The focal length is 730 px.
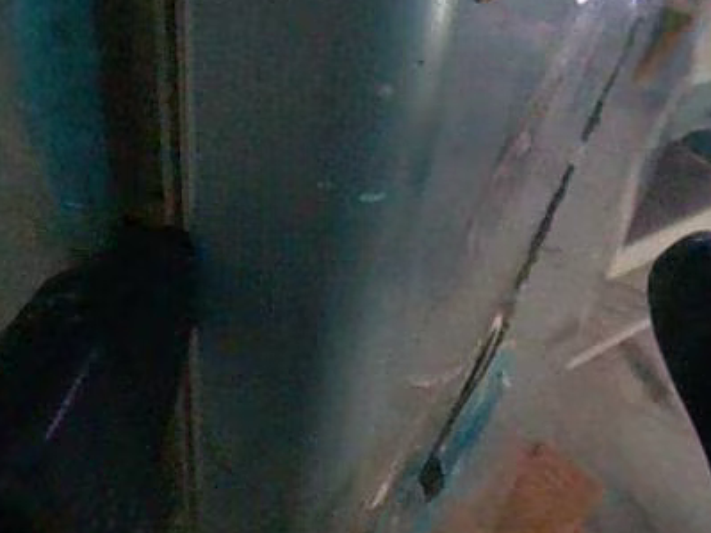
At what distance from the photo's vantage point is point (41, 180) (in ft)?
0.30

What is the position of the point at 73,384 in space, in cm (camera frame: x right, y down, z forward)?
(-2.5, 1.1, 6.6)

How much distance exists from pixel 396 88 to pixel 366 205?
1.5 cm

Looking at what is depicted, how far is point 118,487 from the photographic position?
77 millimetres

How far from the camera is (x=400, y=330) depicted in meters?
0.11

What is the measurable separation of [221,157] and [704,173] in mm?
983

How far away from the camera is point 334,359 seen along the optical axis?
100 mm

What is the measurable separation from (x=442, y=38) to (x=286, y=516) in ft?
0.28

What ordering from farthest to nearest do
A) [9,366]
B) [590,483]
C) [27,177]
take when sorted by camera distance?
[590,483] > [27,177] > [9,366]

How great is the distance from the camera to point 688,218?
85.8cm

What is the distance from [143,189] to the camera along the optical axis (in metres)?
0.09

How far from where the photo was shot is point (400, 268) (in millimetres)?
99

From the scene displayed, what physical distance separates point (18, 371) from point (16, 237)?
3.7 centimetres

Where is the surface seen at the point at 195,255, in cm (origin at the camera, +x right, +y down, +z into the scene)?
(-2.0, -0.1, 9.3)

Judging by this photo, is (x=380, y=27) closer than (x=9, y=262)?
Yes

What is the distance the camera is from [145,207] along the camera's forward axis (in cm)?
9.4

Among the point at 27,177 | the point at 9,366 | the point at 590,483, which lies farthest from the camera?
the point at 590,483

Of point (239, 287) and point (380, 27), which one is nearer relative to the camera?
point (380, 27)

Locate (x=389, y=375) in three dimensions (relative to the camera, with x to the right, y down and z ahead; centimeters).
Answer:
(0.5, 1.7, 11.8)

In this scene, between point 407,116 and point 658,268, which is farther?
point 658,268

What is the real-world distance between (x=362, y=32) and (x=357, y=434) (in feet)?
0.23

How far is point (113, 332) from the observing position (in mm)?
73

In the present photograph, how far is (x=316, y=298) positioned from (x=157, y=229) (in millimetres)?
22
